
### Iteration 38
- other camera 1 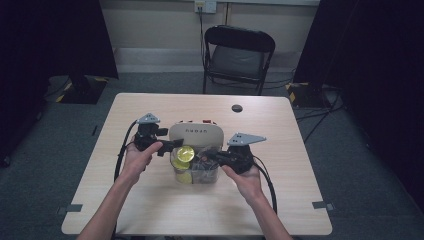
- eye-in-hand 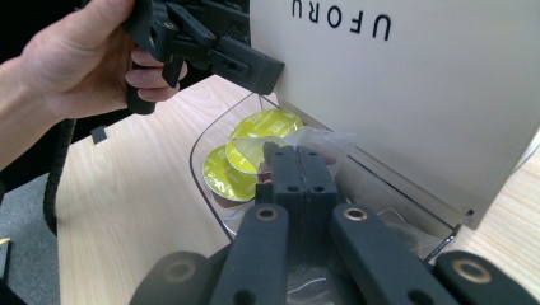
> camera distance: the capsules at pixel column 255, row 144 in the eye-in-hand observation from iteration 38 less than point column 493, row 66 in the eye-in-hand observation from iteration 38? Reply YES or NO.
NO

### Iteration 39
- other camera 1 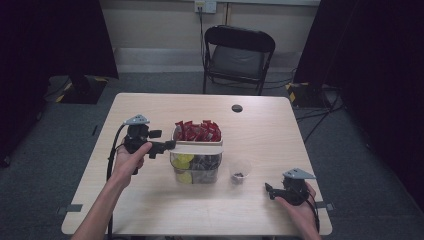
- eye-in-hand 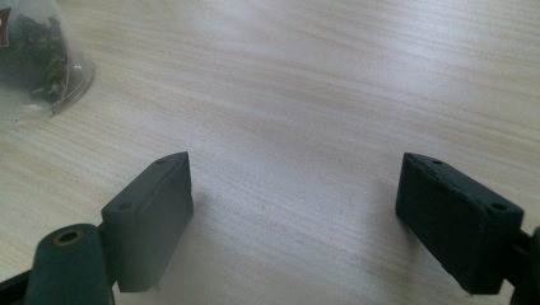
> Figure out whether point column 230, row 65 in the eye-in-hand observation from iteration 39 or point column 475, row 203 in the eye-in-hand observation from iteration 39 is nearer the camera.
point column 475, row 203 in the eye-in-hand observation from iteration 39
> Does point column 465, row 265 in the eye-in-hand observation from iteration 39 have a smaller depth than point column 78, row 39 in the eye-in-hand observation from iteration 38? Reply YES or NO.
YES
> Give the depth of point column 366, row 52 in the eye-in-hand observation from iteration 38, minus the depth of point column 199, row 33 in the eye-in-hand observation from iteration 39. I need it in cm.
-5.3
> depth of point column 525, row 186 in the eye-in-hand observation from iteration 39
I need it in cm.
11.7
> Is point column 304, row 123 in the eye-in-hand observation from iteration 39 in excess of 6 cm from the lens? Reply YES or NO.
YES
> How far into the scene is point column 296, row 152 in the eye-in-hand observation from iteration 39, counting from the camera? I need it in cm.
12.8
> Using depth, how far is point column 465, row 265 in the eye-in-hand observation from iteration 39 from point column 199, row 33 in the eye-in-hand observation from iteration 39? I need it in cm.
16.8
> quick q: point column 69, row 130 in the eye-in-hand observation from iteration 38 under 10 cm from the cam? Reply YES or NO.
NO
